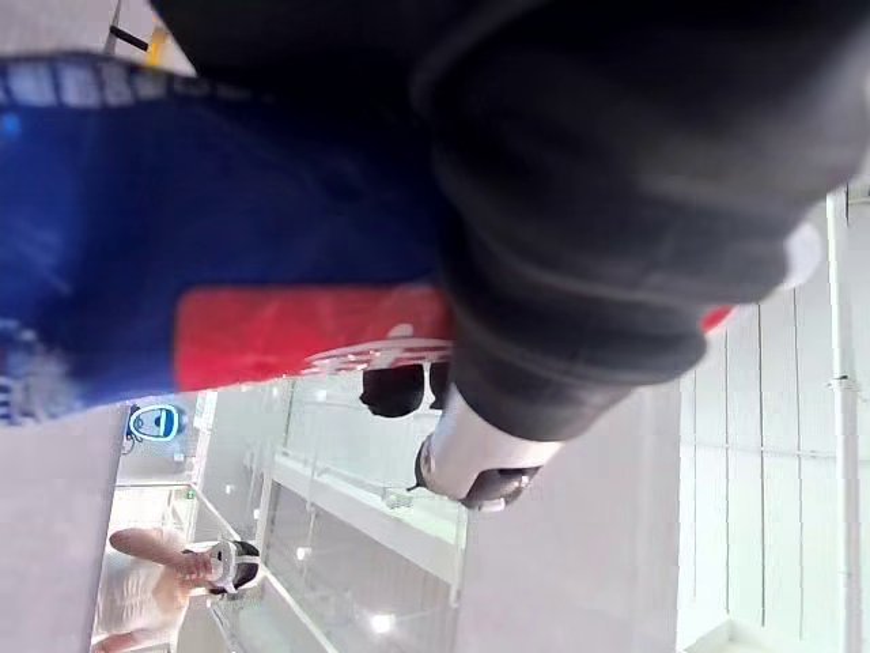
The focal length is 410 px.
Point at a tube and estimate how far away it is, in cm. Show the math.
Location: (205, 272)
Edges: (223, 86), (223, 385)
Apparent size = 385 - 86 = 299 px
True size: about 6.1 cm
Depth = focal length * true size / apparent size = 410 * 6.1 / 299 = 8.4 cm
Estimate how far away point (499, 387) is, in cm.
9.9
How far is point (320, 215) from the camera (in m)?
0.089
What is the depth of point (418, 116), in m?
0.076
